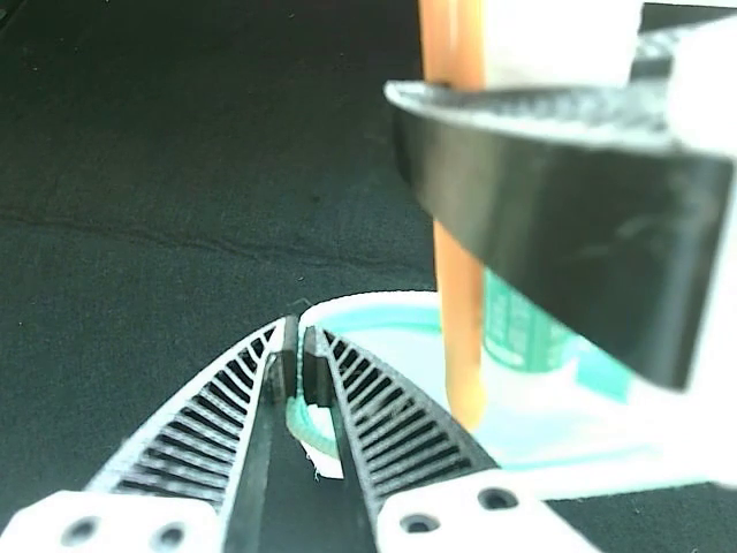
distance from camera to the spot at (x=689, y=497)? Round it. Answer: 10 in
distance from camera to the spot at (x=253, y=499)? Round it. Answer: 4 in
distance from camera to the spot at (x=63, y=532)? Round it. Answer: 3 in
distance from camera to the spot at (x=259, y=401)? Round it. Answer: 4 in
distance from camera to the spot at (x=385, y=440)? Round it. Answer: 4 in
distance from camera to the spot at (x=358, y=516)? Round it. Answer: 3 in
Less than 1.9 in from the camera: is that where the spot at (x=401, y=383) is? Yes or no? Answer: No
